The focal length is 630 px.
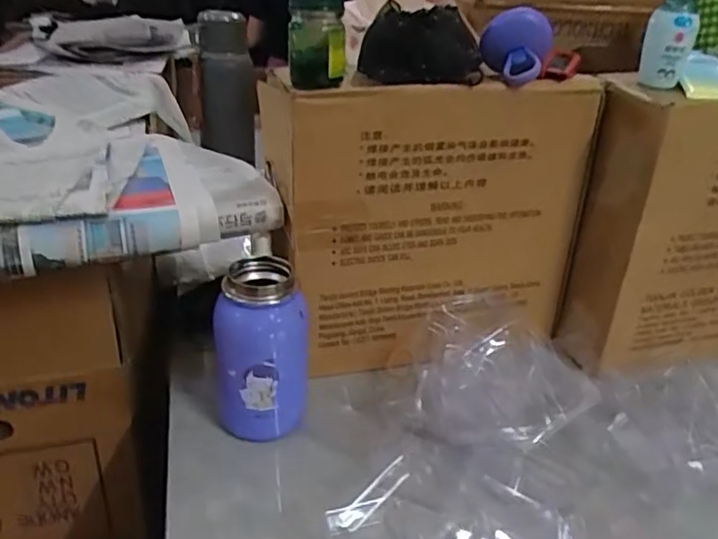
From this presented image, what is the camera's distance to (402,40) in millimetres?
506

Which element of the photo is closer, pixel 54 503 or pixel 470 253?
pixel 470 253

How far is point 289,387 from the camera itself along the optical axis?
0.51 metres

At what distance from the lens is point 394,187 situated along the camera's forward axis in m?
0.54

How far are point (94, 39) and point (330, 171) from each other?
0.96 m

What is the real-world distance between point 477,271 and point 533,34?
0.22 metres

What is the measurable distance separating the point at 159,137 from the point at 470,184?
0.39m

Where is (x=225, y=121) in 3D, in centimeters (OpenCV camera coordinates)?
(-23.2, -25.7, 109.0)

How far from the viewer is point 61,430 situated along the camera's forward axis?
636 mm

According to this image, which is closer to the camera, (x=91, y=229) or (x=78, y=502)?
(x=91, y=229)

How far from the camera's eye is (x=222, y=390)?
50.6cm

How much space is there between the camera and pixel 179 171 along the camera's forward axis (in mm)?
622

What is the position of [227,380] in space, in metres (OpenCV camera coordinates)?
(-0.104, 0.087, 0.496)

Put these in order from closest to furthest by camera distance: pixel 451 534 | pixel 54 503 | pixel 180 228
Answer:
1. pixel 451 534
2. pixel 180 228
3. pixel 54 503

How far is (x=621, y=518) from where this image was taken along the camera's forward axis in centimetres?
46.0

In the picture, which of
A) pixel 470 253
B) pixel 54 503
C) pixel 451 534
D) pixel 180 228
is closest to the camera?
pixel 451 534

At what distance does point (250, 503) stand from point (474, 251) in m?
0.30

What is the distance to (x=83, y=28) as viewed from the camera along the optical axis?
4.222 ft

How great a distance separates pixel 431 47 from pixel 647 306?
319 millimetres

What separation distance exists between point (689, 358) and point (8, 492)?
722 millimetres

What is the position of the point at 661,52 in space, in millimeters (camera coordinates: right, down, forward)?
(258, -185, 535)

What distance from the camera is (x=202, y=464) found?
1.634 ft

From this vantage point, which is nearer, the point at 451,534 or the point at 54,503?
the point at 451,534
